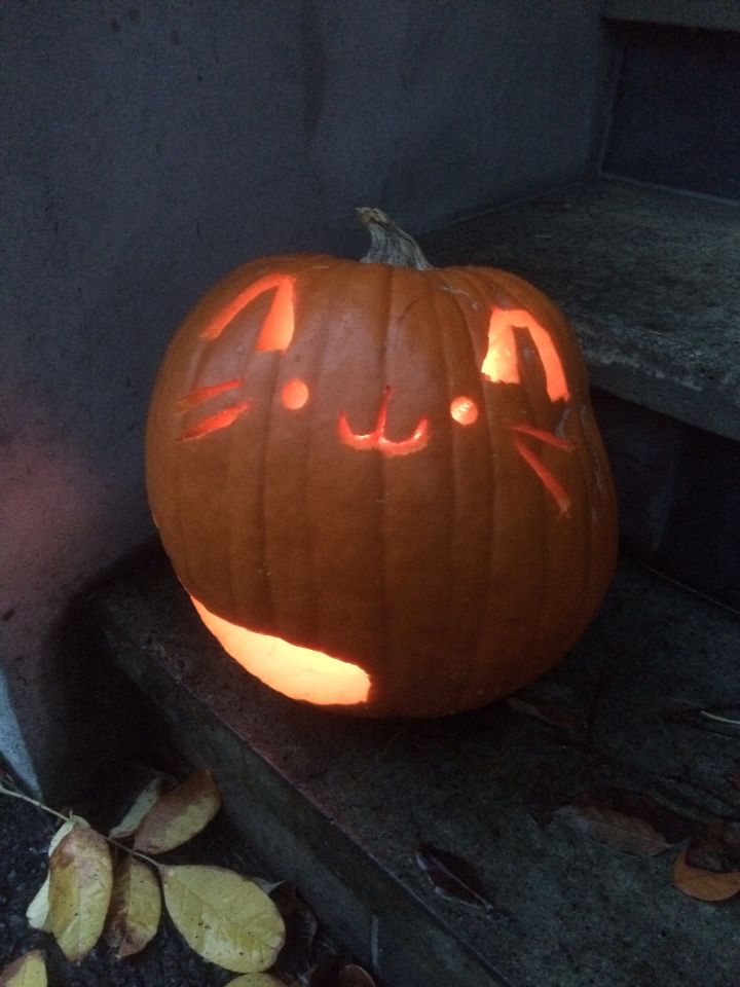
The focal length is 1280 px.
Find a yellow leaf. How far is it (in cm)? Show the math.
Pixel: (79, 890)
Edge pixels: (73, 962), (85, 826)
Span in pixels = √((85 - 73)² + (962 - 826)²) = 137 px
Actual span ≈ 9.5 cm
Distance from the camera = focal length · actual span / span in pixels = 1280 · 9.5 / 137 = 88.8 cm
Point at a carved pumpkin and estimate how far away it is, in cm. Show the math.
Pixel: (381, 477)
Edge pixels: (225, 280), (538, 674)
Span in pixels = √((538 - 225)² + (674 - 280)²) = 503 px
Actual span ≈ 28.9 cm
Distance from the camera = focal length · actual span / span in pixels = 1280 · 28.9 / 503 = 73.5 cm
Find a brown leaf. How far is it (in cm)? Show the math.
Pixel: (626, 821)
Edge pixels: (556, 809), (688, 834)
Span in pixels = √((688 - 556)² + (834 - 809)²) = 134 px
Actual span ≈ 7.8 cm
Distance from the camera = focal length · actual span / span in pixels = 1280 · 7.8 / 134 = 74.5 cm
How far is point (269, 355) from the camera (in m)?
0.73
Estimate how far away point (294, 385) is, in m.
0.72
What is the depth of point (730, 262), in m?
0.98
